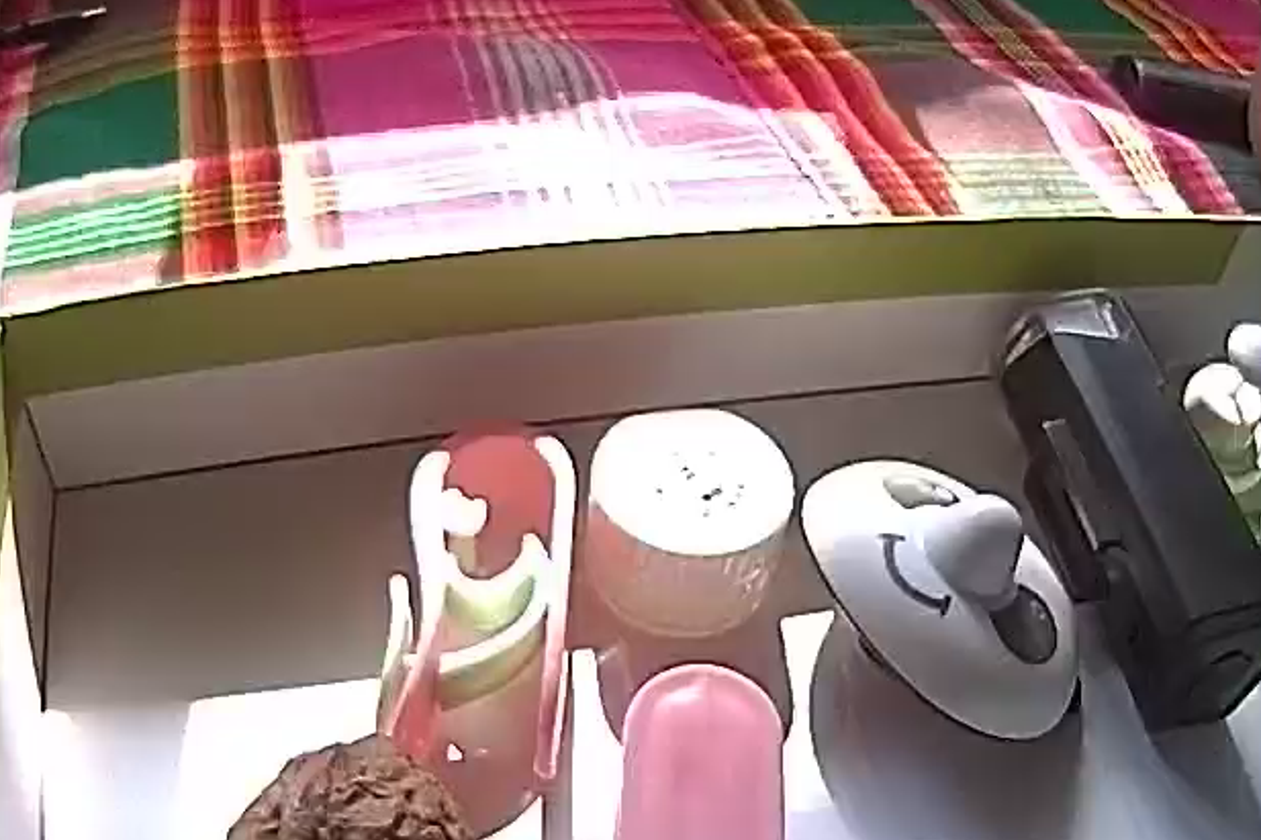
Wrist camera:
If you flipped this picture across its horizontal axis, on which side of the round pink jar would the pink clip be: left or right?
left
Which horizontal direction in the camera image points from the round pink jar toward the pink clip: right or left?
left
